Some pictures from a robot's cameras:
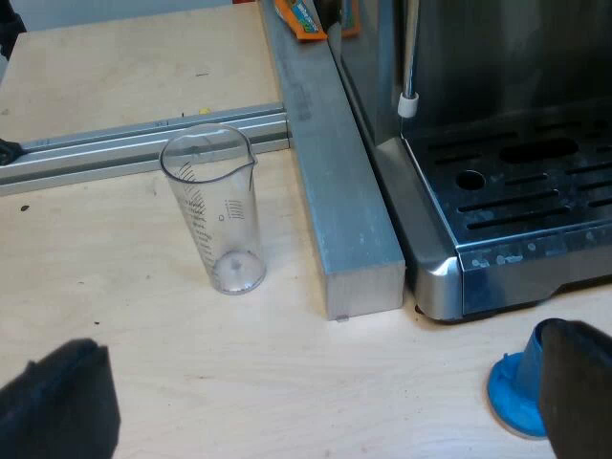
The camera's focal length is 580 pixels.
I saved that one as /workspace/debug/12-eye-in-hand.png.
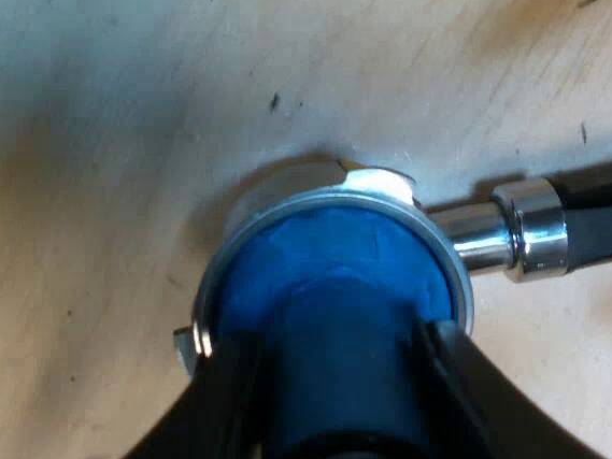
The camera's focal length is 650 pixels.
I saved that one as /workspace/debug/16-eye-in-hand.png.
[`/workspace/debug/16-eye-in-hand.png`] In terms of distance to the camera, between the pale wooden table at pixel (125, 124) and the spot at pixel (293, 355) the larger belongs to the pale wooden table at pixel (125, 124).
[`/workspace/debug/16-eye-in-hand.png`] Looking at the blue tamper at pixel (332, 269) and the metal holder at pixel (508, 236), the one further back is the metal holder.
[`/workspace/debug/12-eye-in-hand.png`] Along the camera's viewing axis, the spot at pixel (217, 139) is 14 inches out.
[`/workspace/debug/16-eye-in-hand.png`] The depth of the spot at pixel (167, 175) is 6 inches.
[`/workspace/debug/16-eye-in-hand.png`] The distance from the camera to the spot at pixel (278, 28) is 6 inches.
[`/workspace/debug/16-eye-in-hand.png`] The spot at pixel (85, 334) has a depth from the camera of 7 inches.
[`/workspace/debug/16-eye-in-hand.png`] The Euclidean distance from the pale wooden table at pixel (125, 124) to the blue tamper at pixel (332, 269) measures 3 inches.
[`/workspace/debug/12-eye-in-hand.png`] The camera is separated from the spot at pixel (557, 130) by 16 inches.
